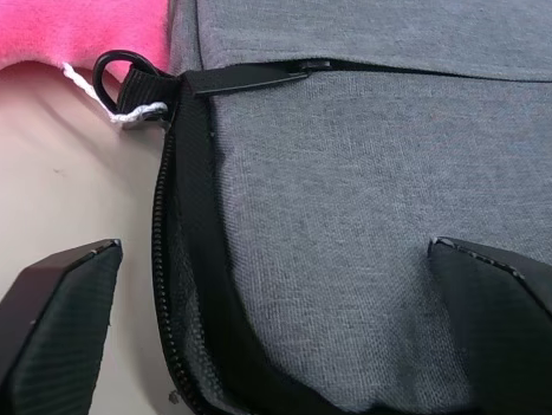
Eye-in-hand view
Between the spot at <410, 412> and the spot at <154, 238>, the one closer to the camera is the spot at <410, 412>.
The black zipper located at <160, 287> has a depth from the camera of 10.2 centimetres.
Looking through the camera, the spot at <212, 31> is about 14.2 centimetres away.
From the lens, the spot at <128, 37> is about 15.9 centimetres away.
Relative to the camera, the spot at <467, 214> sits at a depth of 11.7 centimetres.
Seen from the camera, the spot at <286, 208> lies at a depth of 10.5 centimetres.
